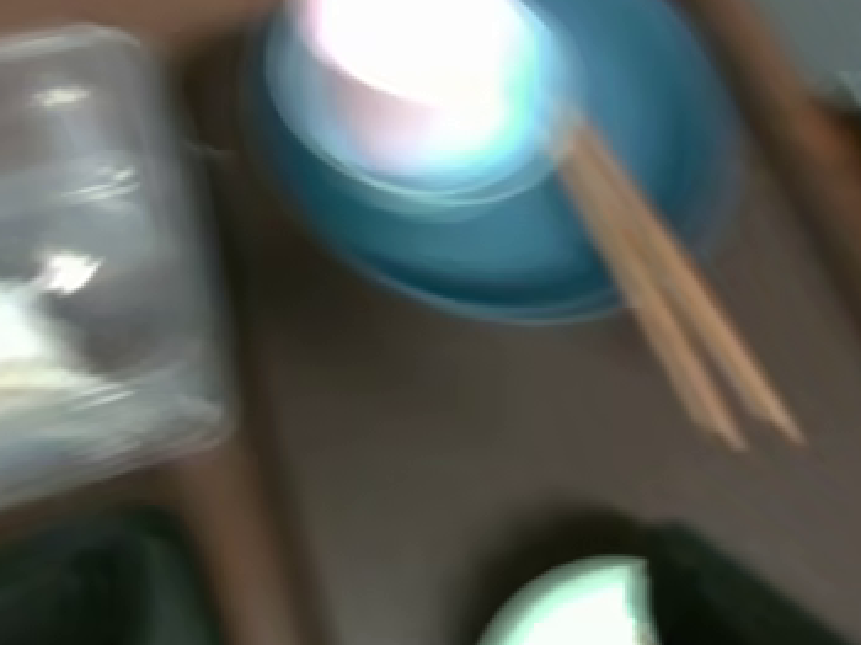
1. What lateral offset separates the light blue bowl @ (488, 254) from the gripper's fingertips?
49 mm right to line up with the light blue bowl @ (488, 254).
2. How far past the fingertips, in the pointing direction, is the light blue bowl @ (488, 254)?
Estimated 269 mm.
